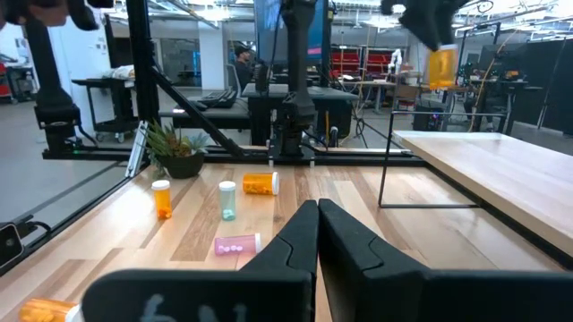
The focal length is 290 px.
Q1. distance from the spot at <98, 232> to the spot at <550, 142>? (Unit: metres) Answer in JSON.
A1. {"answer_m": 4.875}

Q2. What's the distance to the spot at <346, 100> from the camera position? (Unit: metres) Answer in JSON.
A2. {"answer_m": 1.597}

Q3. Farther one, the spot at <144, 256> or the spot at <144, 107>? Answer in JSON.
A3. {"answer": "spot at <144, 107>"}

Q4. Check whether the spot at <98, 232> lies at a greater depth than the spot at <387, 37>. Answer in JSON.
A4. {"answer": false}

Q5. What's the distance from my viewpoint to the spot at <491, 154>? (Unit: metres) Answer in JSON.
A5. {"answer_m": 0.401}

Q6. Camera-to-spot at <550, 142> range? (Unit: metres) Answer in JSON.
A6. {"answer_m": 3.684}

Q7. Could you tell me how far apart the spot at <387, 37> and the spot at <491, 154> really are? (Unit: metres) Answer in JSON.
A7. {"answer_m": 4.048}

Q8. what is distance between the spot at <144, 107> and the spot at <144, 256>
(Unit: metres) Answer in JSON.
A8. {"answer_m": 0.420}

